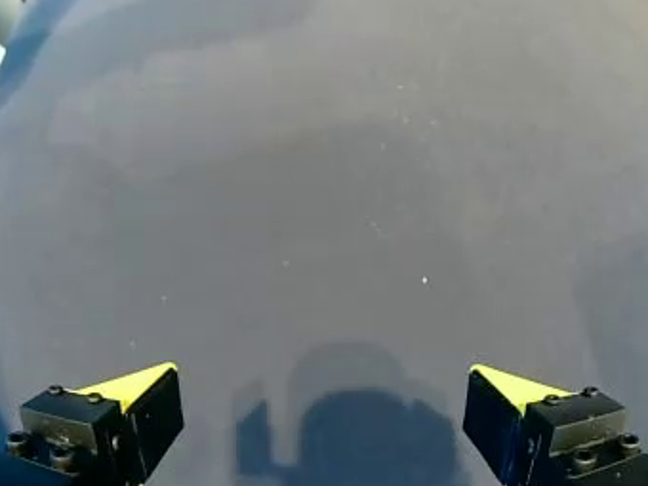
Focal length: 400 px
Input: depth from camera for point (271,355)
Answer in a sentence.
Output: Point (271,355) lies at roughly 23.3 centimetres from the camera.
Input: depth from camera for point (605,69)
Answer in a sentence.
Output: Point (605,69) lies at roughly 29.2 centimetres from the camera.
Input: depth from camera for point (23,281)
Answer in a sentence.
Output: Point (23,281) lies at roughly 25.8 centimetres from the camera.
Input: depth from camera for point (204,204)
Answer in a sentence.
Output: Point (204,204) lies at roughly 26.8 centimetres from the camera.
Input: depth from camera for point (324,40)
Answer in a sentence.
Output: Point (324,40) lies at roughly 31.3 centimetres from the camera.
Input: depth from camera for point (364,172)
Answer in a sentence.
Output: Point (364,172) lies at roughly 26.9 centimetres from the camera.
